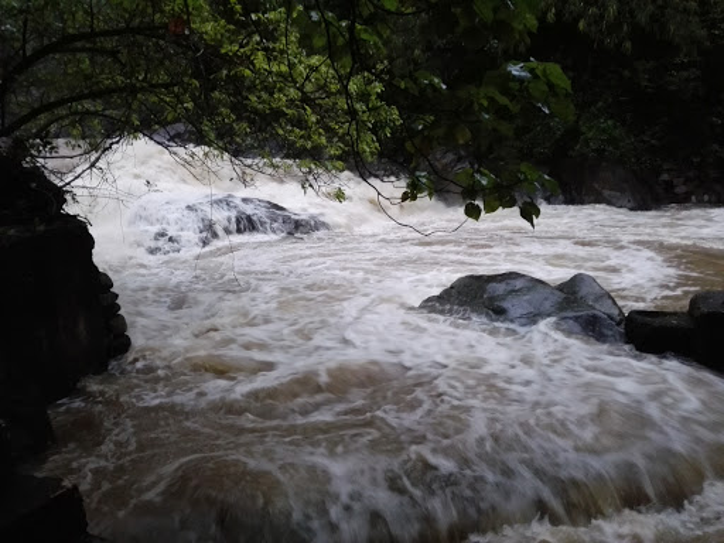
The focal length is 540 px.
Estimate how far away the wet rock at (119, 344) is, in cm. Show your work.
Edges: (120, 334), (120, 355)
Real size ≈ 16.5 cm
Size in the image = 355 − 334 = 21 px
Depth = focal length × real size ÷ size in the image = 540 × 16.5 ÷ 21 = 424.3 cm
